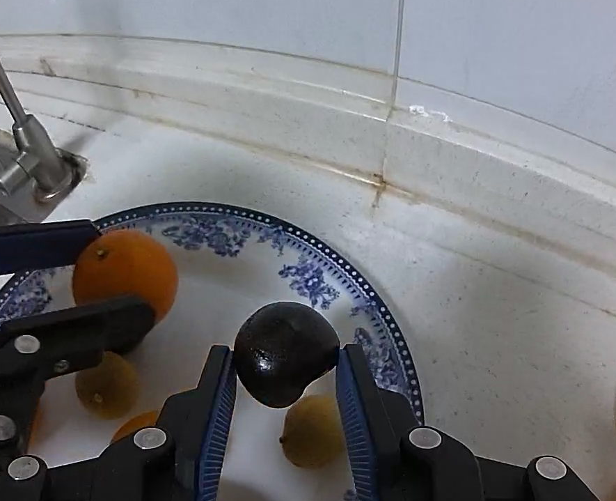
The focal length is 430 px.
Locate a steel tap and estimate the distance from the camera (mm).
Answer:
(29, 152), 241 mm

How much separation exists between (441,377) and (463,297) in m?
0.043

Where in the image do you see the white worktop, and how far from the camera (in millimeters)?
[523,292], 196 millimeters

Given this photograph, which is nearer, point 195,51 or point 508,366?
point 508,366

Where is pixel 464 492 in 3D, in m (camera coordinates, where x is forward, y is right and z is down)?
(0.061, 0.027, 0.041)

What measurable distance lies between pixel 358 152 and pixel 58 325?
178 mm

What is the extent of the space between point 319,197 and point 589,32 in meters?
0.165

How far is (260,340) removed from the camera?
4.37 inches

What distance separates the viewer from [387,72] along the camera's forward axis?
20.2cm

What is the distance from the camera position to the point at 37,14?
0.907 ft

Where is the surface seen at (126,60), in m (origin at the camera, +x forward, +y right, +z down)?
(0.268, -0.130, -0.137)

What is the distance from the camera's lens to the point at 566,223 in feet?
0.643

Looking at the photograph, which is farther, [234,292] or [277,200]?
[277,200]

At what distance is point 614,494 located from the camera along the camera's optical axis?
0.130 metres

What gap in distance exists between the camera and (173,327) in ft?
0.606

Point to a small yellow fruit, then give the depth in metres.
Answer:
(314, 430), 0.139 metres

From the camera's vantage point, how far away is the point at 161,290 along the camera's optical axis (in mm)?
143

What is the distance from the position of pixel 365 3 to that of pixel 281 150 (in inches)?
4.24

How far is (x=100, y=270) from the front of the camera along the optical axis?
0.135 m

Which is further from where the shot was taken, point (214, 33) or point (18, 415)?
point (214, 33)
